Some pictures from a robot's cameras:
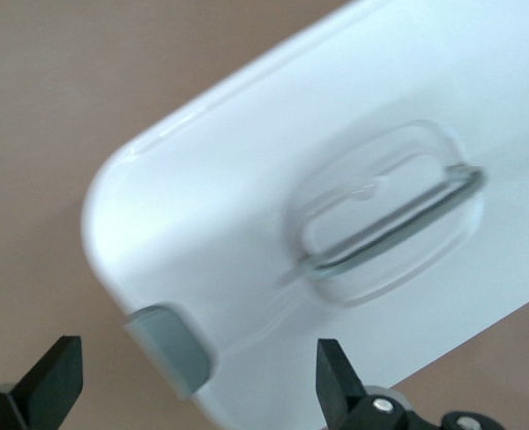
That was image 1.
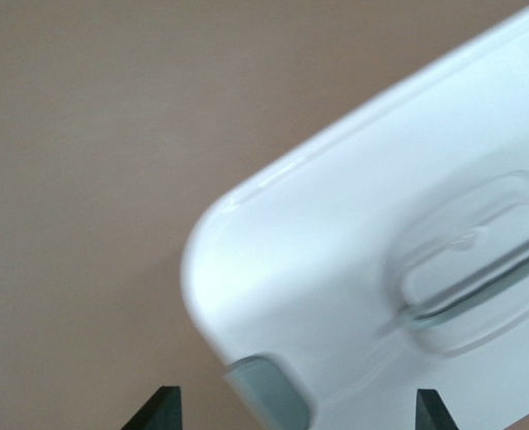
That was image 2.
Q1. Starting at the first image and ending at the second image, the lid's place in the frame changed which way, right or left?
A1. Right.

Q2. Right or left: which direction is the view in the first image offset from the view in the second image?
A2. Right.

